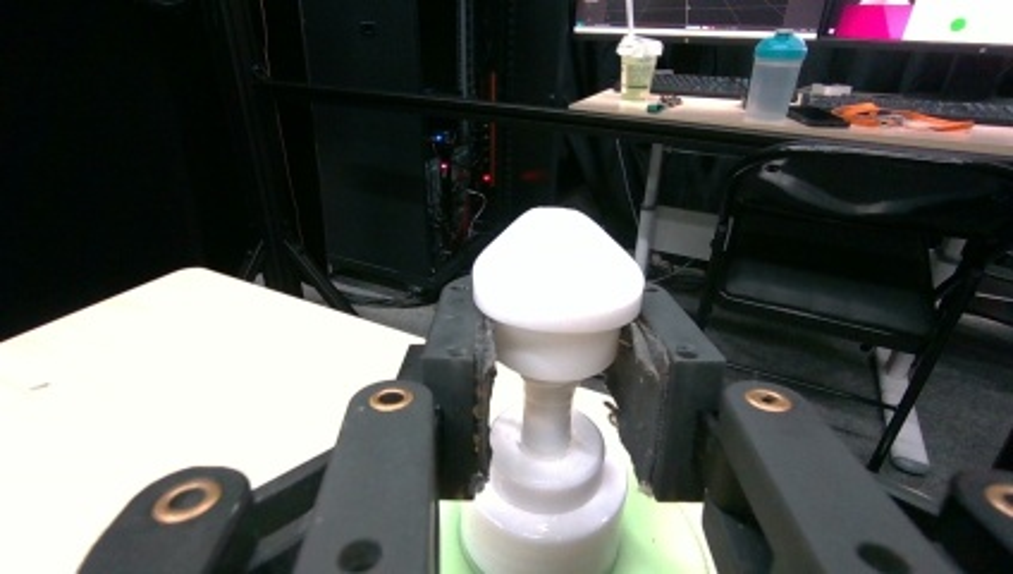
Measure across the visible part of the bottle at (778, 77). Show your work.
Physical size ≈ 7.9 cm
Opposite edges: (754, 70), (795, 83)
Apparent size = sqrt((795 - 754)^2 + (83 - 70)^2) = 43 px
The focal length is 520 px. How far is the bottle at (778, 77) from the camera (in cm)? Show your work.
Depth = focal length * physical size / apparent size = 520 * 7.9 / 43 = 95.5 cm
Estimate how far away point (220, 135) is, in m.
1.478
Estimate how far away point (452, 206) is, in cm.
198.2
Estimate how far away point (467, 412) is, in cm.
7.8
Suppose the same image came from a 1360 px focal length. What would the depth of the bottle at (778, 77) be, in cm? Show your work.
Depth = focal length * physical size / apparent size = 1360 * 7.9 / 43 = 249.9 cm
